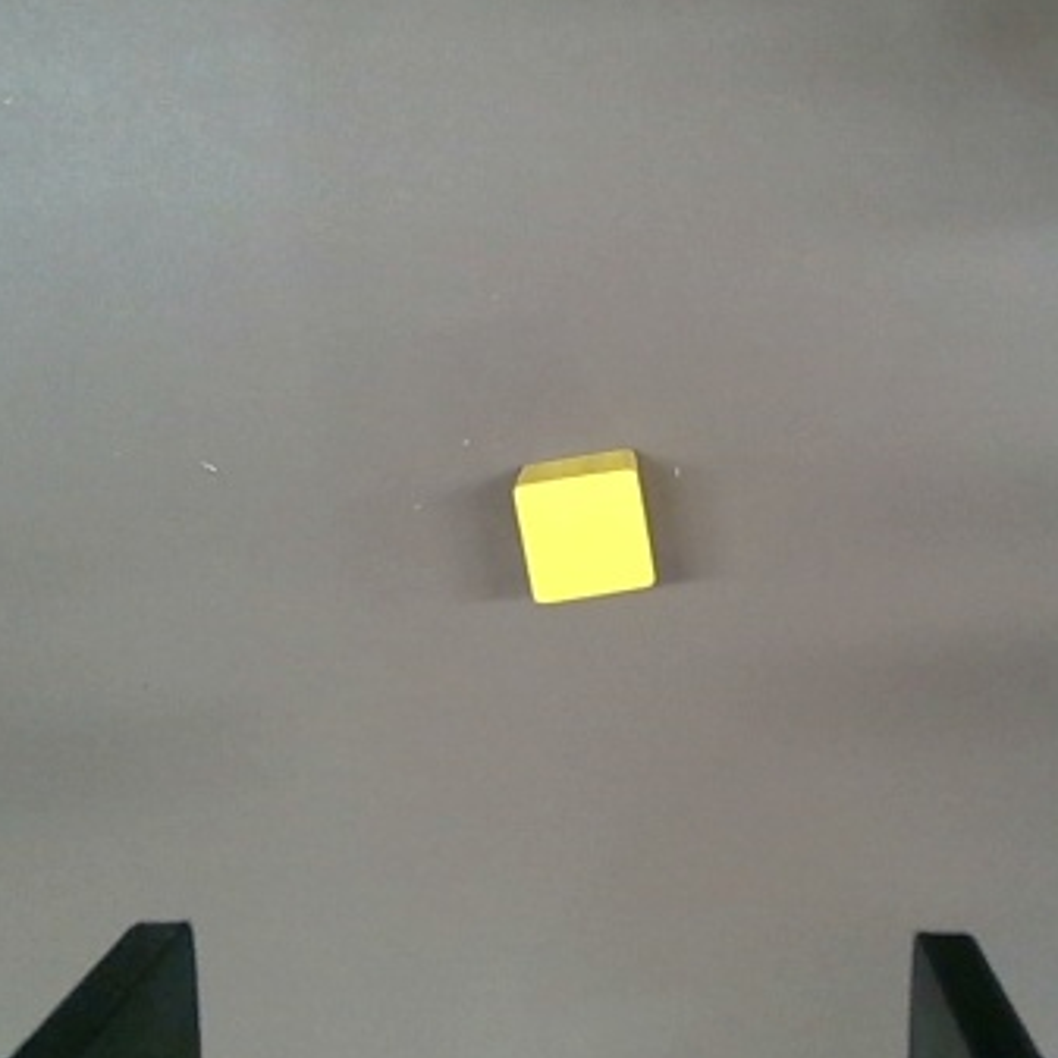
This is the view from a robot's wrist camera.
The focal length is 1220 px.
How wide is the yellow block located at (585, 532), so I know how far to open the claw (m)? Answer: 0.048 metres
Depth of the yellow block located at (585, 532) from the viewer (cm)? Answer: 48.1 centimetres
